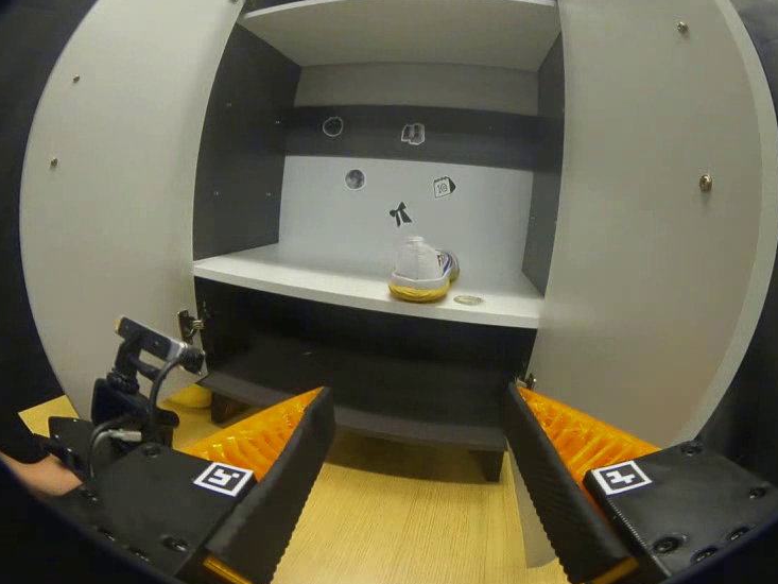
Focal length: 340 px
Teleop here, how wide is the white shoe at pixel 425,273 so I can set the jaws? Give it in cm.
roughly 6.7 centimeters
